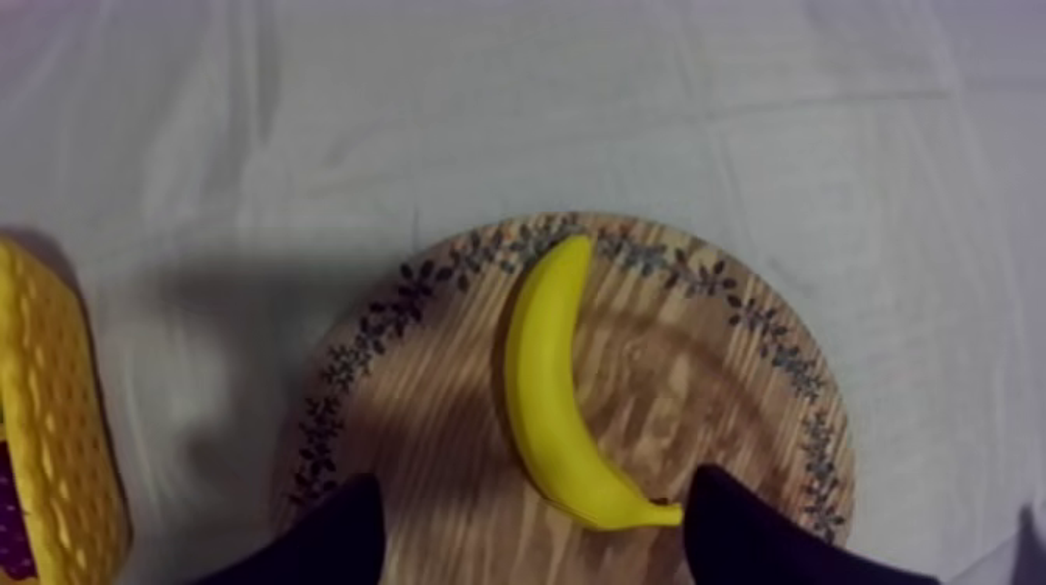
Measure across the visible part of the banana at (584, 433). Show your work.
Physical size ≈ 14.6 cm
Opposite edges: (530, 275), (617, 530)
Size in the image = √((617 − 530)² + (530 − 275)²) = 269 px
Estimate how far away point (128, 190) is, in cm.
31.9
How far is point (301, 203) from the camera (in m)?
0.333
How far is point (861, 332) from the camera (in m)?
0.351
